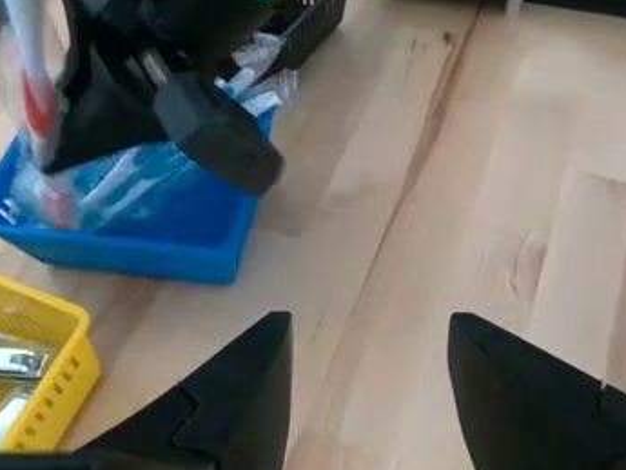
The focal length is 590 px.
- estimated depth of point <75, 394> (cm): 29.8
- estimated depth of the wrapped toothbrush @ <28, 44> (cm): 23.8
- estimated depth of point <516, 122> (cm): 39.9
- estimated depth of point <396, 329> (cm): 32.1
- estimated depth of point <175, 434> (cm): 6.3
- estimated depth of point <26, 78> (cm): 25.0
